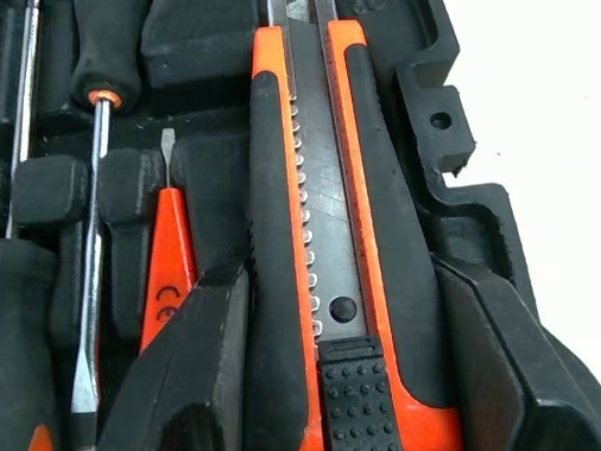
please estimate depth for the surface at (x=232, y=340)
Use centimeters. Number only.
7.7
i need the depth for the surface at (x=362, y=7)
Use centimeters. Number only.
13.3
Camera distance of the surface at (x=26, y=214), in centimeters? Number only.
11.3
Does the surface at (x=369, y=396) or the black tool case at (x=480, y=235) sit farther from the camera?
black tool case at (x=480, y=235)
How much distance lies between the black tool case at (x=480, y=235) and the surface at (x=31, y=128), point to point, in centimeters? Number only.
12.2
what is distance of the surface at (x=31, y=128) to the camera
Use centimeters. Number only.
13.2
